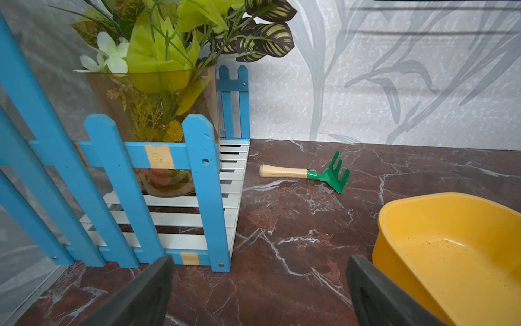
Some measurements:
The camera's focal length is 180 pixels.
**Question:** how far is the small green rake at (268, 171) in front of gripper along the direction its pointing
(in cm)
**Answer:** That'd be 22.8 centimeters.

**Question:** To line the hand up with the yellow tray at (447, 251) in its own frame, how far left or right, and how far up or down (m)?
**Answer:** The gripper should go 0.231 meters to the right and 0.105 meters down.

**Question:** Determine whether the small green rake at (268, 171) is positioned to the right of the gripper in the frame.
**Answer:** yep

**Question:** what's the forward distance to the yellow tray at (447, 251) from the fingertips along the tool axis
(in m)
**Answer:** I'd say 0.090 meters.

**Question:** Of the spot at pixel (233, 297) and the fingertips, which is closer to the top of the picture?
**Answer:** The fingertips are closer to the top edge than the spot at pixel (233, 297).

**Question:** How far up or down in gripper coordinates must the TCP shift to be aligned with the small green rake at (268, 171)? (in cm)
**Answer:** It's 7.7 centimeters down.

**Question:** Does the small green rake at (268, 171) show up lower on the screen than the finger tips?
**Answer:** Nope.

